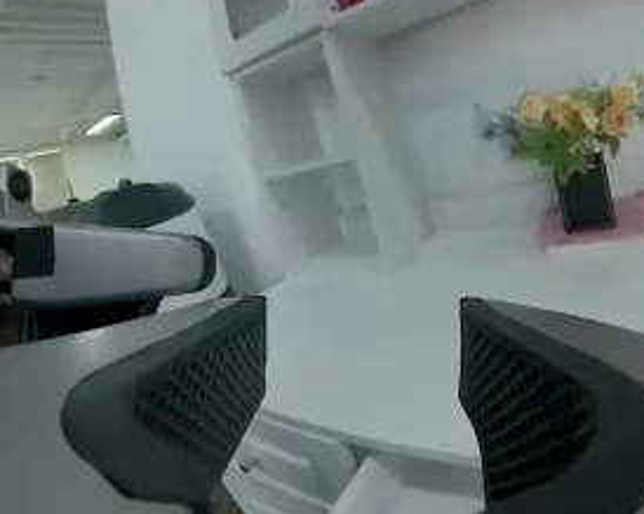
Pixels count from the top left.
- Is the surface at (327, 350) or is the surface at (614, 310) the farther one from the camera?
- the surface at (327, 350)
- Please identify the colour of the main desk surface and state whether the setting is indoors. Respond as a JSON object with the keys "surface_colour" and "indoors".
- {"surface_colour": "white", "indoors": true}
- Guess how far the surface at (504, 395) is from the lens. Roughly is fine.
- around 82 mm
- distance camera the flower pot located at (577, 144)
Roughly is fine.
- around 426 mm
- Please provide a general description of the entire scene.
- The photograph presents a tilted indoor view between two dark, textured gripper fingers. Beyond them is pale furniture with open shelving, and an arrangement of peach and yellow flowers stands in a dark container on a pink item to the right. Grey and black equipment appears on the left, with a lit ceiling in the background.
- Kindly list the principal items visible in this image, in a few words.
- Gripper fingers, desk, shelves, flowers, vase, drawer, robotic equipment
